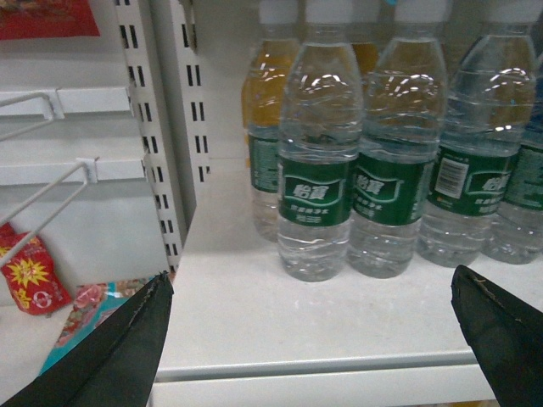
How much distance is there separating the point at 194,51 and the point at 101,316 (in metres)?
0.433

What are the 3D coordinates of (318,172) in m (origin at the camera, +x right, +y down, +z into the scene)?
(0.028, -0.031, 0.251)

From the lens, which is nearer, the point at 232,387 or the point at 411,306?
the point at 232,387

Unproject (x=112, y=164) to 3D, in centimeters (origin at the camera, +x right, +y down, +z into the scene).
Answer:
(-23.9, -7.2, 48.1)

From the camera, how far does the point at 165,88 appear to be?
498 millimetres

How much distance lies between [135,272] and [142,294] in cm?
58.6

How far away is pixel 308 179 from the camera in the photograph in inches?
10.01

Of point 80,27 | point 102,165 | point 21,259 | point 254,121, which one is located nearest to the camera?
point 254,121

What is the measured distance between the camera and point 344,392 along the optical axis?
0.789 ft

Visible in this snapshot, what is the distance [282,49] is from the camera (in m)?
0.284

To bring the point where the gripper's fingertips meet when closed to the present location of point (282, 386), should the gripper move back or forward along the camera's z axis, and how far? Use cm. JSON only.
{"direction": "forward", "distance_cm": 13.6}

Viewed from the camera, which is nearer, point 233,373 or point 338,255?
point 233,373

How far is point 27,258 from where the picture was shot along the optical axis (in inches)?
22.17

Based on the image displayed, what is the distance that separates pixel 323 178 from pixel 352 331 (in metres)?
0.119

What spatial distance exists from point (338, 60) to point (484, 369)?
201mm

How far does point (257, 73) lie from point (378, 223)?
165 millimetres

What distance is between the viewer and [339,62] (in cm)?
22.8

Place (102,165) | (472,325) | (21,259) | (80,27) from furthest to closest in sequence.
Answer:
(21,259) > (102,165) > (80,27) > (472,325)

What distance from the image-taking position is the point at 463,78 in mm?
258

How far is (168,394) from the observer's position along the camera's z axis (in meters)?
0.230

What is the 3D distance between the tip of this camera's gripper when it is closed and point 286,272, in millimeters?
222

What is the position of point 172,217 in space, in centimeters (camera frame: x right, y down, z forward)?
(-18.5, 0.5, 58.2)

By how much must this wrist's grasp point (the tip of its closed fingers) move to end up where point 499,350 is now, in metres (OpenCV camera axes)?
(0.045, 0.011, -0.017)

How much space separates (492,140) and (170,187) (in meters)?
0.450

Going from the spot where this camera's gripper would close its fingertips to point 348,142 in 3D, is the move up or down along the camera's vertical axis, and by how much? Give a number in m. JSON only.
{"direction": "up", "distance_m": 0.074}

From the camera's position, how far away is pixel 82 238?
569mm
